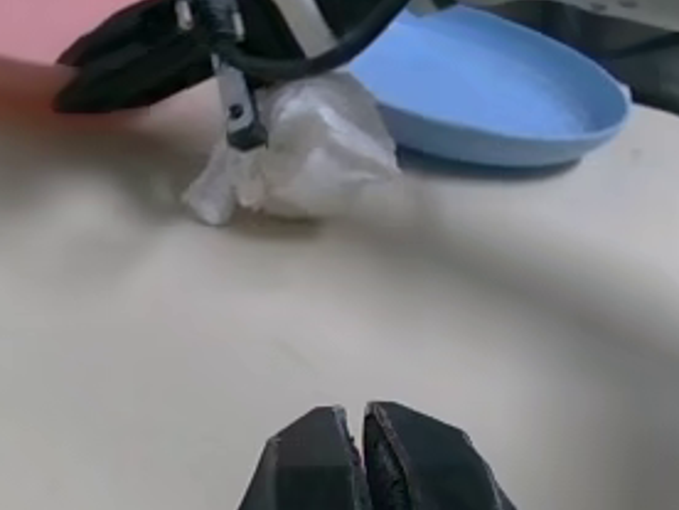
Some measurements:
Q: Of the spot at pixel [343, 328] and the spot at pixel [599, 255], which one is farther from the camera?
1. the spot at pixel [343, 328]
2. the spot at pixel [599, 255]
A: 2. the spot at pixel [599, 255]
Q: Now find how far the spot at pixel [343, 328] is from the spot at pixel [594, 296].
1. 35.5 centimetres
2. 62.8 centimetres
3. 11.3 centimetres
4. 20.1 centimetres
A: 3. 11.3 centimetres
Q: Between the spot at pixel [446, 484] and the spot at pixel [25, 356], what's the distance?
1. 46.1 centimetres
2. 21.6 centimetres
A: 2. 21.6 centimetres
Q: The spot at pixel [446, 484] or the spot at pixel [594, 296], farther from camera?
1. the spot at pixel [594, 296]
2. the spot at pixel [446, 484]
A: 1. the spot at pixel [594, 296]
